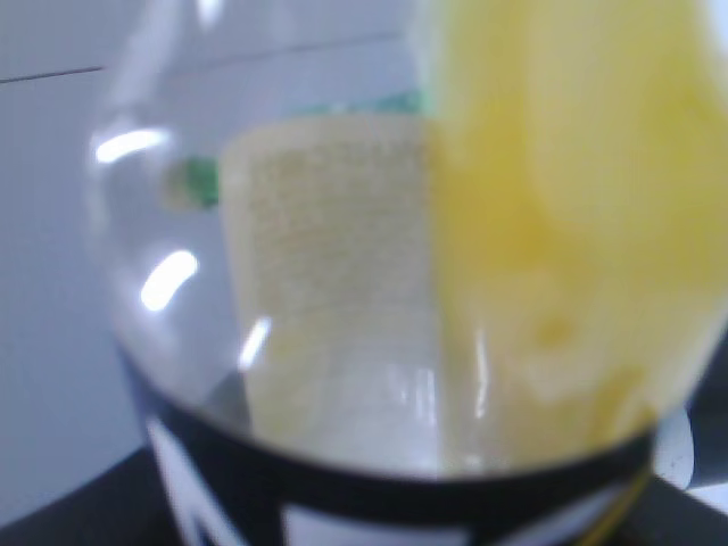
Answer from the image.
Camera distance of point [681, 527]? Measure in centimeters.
Approximately 6.4 cm.
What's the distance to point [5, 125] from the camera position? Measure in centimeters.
Approximately 26.9 cm.
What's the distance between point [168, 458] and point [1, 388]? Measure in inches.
Approximately 9.5 in.
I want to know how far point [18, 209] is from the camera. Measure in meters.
Approximately 0.269 m.
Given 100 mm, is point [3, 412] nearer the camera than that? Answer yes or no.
No.
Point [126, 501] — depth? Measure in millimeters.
Approximately 70 mm.
